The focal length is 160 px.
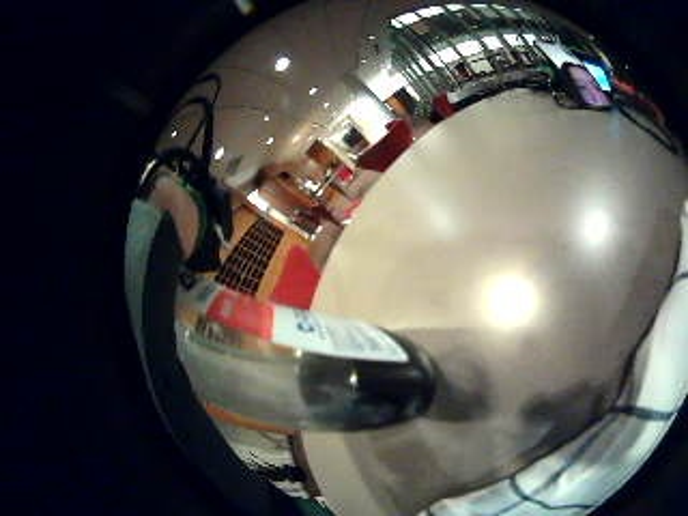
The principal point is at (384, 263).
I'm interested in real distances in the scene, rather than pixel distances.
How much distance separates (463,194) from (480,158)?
2.62 inches

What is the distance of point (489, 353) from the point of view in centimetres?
6.7

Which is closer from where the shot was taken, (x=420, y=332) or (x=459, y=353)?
(x=459, y=353)

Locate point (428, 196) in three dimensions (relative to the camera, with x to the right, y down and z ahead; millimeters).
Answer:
(50, -77, 176)

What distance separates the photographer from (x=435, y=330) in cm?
9.6

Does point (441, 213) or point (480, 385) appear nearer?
point (480, 385)

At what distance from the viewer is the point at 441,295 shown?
0.105m

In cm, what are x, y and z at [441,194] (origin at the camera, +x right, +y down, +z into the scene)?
(6.2, -7.6, 16.4)

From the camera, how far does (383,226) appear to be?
0.212 metres

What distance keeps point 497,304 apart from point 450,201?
0.110 meters

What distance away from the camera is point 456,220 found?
129 millimetres

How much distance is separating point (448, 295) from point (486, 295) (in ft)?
0.083

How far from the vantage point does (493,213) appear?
0.106 m

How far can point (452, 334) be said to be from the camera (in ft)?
0.284

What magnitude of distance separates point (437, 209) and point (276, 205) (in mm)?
3749

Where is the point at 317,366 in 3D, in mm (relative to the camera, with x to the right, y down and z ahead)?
(-26, 40, 53)

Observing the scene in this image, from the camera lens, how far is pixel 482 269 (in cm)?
9.3

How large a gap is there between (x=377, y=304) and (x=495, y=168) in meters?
0.176

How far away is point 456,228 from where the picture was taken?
12.4cm

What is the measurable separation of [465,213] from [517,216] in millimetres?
44

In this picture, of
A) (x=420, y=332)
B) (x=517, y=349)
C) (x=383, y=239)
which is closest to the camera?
(x=517, y=349)

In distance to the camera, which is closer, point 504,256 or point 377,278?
point 504,256

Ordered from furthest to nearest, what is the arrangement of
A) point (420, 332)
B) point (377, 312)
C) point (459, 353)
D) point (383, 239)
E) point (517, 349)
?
point (383, 239)
point (377, 312)
point (420, 332)
point (459, 353)
point (517, 349)
